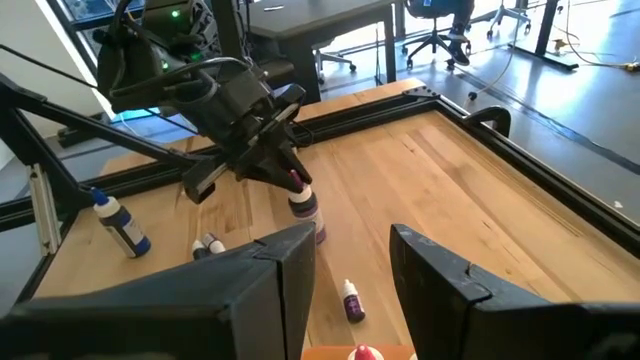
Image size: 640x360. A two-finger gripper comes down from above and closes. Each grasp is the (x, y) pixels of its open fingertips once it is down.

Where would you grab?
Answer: [[84, 220], [131, 198]]

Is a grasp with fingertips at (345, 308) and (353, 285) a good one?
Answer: No

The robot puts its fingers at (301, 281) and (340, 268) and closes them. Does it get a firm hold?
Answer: No

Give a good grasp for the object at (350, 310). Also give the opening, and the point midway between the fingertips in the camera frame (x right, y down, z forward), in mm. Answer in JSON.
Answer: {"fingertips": [[334, 308], [368, 298]], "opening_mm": 39, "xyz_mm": [27, 136, 359]}

